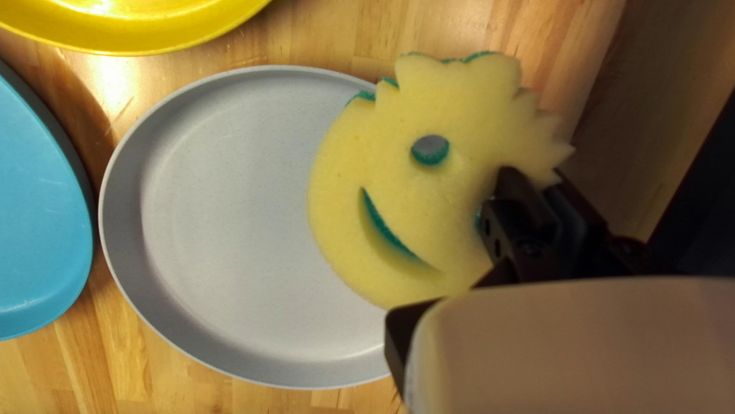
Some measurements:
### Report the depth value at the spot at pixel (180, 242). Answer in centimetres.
Approximately 28.5 cm.

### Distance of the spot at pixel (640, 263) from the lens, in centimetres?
The camera is 10.5 cm from the spot at pixel (640, 263).

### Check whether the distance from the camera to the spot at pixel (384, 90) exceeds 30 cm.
no

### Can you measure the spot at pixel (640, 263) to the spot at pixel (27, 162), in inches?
12.7 in

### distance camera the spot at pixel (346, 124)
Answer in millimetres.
About 138 mm from the camera.

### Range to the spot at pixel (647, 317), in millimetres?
It's about 72 mm away.

